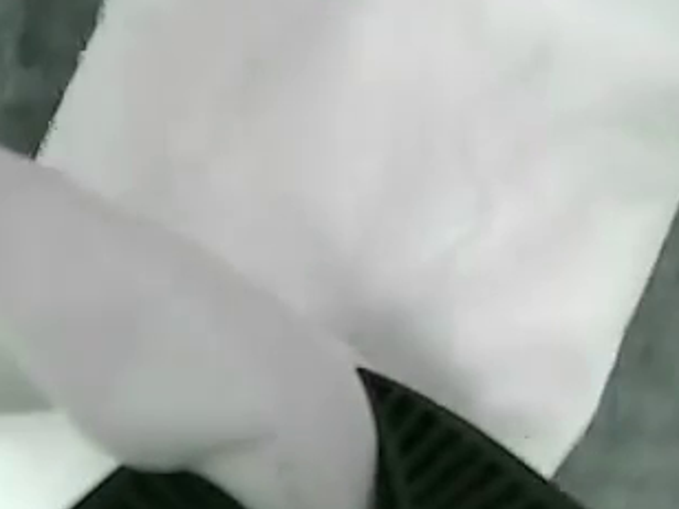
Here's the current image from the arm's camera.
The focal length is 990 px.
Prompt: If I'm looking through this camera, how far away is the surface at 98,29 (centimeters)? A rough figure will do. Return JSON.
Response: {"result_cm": 19}

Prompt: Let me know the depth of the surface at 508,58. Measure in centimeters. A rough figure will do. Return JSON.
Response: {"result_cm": 17}

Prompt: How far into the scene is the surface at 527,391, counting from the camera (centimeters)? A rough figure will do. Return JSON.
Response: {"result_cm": 21}

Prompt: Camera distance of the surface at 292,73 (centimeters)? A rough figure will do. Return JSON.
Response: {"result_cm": 19}

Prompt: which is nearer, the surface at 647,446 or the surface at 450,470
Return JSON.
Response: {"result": "surface at 450,470"}

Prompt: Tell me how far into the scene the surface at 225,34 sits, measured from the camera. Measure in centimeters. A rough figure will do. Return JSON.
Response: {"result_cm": 18}

